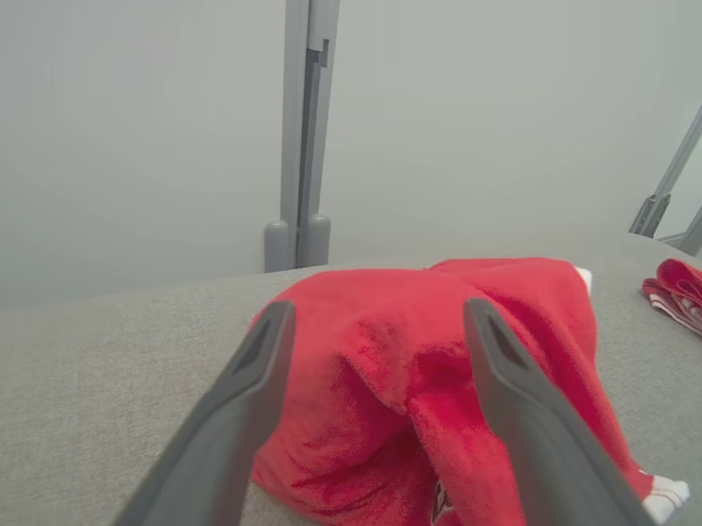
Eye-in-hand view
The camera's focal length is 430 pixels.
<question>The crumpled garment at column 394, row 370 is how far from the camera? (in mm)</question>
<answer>127 mm</answer>
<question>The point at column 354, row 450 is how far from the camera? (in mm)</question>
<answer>143 mm</answer>
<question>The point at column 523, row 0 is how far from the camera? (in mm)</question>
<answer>655 mm</answer>
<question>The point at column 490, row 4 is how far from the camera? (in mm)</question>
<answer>639 mm</answer>
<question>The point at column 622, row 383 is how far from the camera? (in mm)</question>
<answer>272 mm</answer>
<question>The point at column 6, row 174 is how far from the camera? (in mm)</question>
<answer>512 mm</answer>
